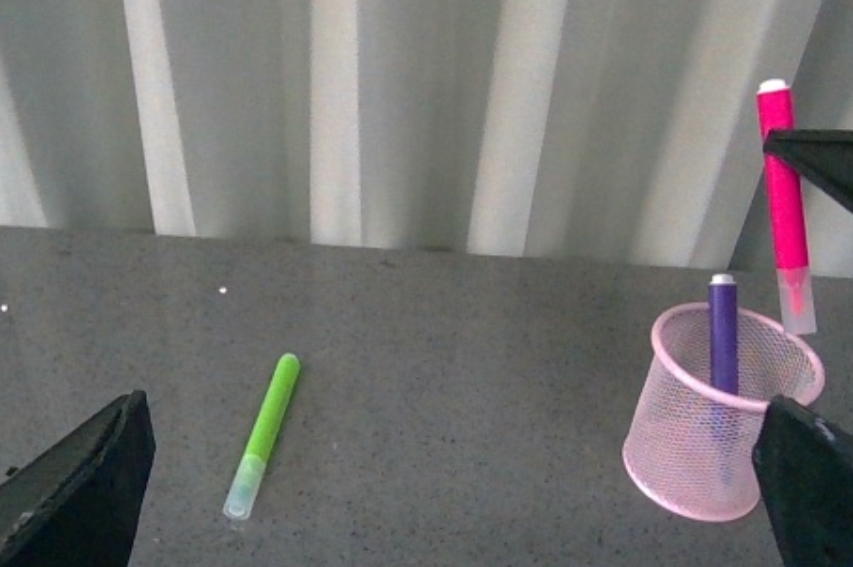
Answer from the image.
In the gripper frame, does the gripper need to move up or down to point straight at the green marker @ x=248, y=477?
down
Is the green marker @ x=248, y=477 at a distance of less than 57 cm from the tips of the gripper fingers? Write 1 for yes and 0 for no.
1
